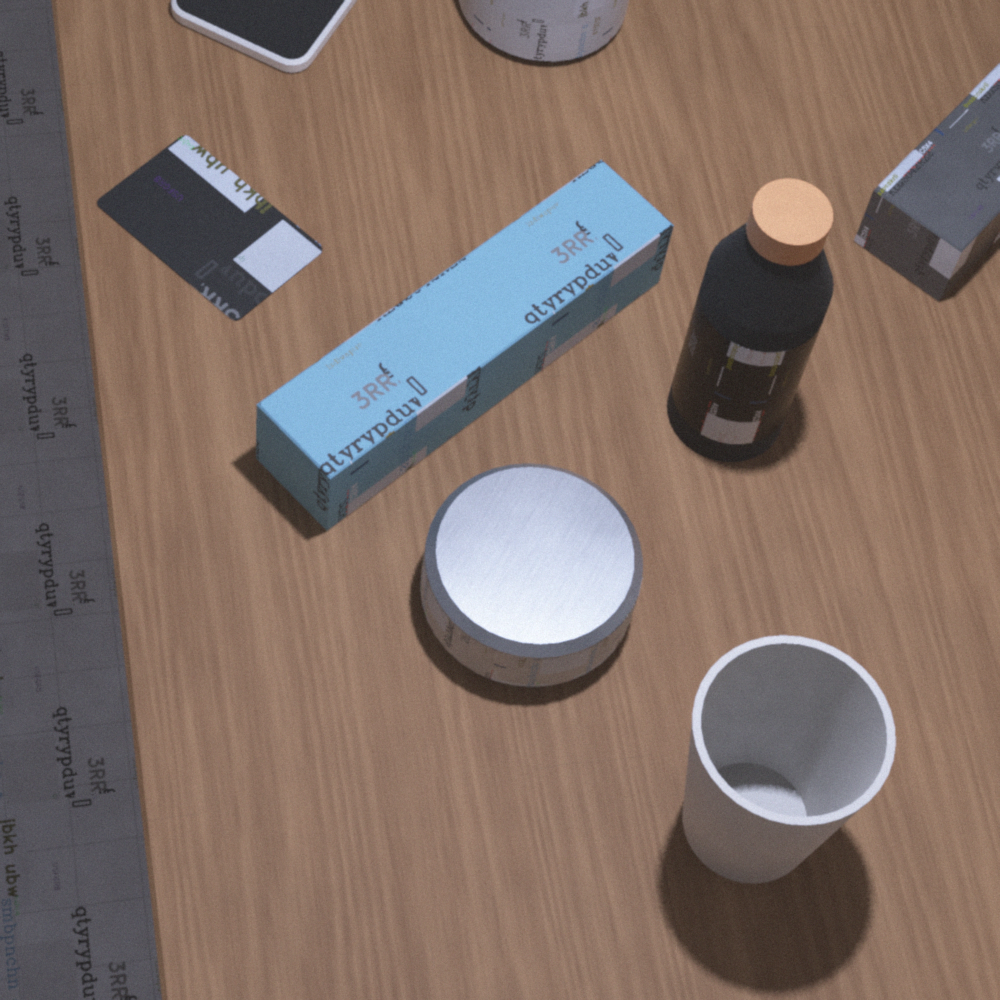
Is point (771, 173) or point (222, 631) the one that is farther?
point (771, 173)

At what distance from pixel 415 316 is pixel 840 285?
7.89 inches

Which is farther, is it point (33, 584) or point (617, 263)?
point (33, 584)

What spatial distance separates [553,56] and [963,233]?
0.667 feet

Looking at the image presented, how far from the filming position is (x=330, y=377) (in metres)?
0.925

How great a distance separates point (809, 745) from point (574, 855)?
0.097 m

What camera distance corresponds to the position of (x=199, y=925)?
33.74 inches

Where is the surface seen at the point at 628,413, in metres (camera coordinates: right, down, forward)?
(0.054, -0.036, 0.981)

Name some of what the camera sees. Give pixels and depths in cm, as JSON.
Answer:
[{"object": "cup", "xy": [781, 755], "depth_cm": 89.5}, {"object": "box", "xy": [460, 344], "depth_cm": 93.8}]

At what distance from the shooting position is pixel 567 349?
3.254ft

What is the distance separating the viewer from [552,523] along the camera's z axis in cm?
91.2

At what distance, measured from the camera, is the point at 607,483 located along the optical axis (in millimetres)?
964

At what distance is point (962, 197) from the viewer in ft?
3.295

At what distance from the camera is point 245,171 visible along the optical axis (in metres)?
1.023

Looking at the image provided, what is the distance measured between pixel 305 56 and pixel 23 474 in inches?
32.73

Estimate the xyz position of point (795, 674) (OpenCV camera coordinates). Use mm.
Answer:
(107, 63, 852)

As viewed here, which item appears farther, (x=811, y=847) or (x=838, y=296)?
(x=838, y=296)

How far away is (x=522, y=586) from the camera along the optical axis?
0.898 metres
